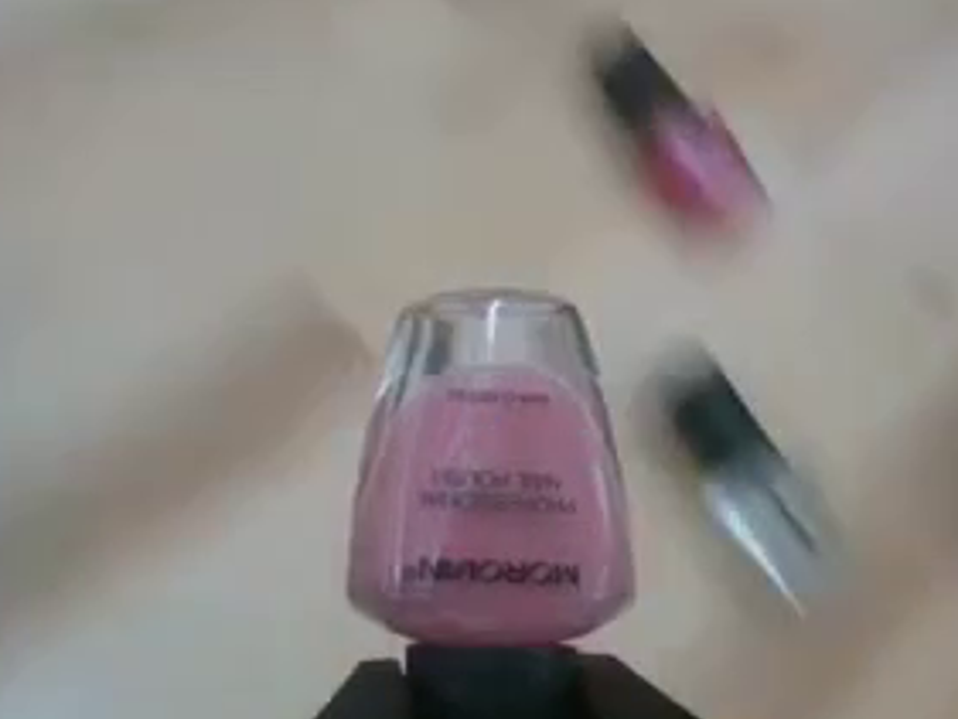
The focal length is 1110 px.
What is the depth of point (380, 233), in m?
0.280
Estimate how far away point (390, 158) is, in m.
0.290
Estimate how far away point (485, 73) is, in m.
0.310
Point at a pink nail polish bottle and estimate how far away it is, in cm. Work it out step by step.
Location: (485, 499)
Endpoints: (486, 646), (509, 296)
Apparent size = sqrt((509 - 486)**2 + (646 - 296)**2) = 351 px
Actual size ~ 3.2 cm
Distance from the camera = focal length * actual size / apparent size = 1110 * 3.2 / 351 = 10.1 cm
